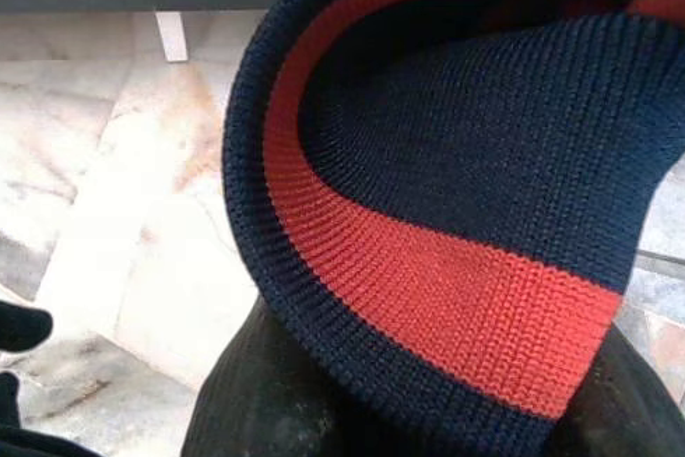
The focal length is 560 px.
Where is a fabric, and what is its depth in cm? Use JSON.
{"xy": [456, 126], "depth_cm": 6.5}
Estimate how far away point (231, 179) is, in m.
0.063
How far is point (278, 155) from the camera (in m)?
0.066
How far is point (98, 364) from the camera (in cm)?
70.8
